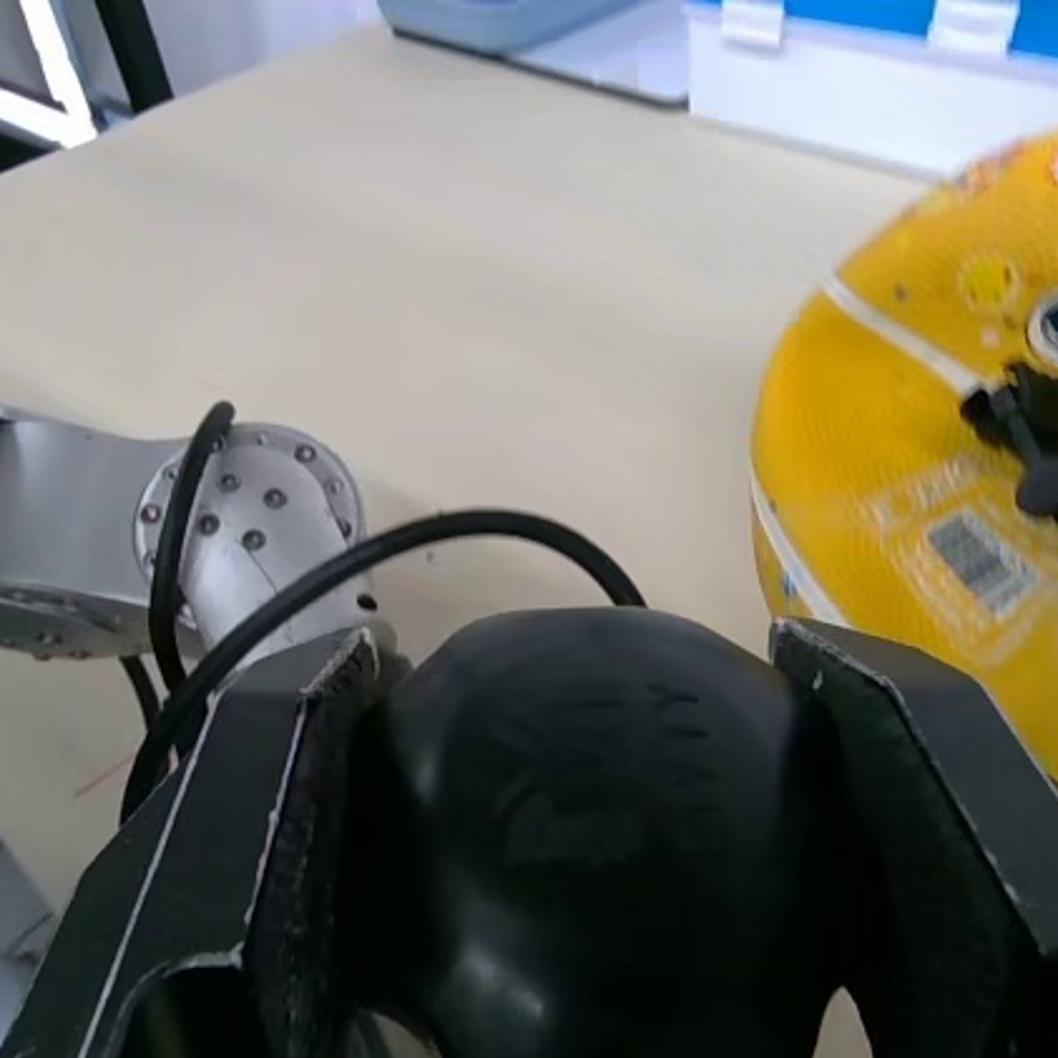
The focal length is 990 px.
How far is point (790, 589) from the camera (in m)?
0.232
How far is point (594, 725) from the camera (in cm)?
7.8
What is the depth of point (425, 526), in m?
0.200
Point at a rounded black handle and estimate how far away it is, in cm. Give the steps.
Position in the image: (594, 855)
Endpoints: (373, 859), (851, 896)
Span in the image = sqrt((851 - 373)^2 + (896 - 859)^2) = 479 px
Real span ≈ 3.7 cm
Depth = focal length * real span / span in the image = 990 * 3.7 / 479 = 7.6 cm
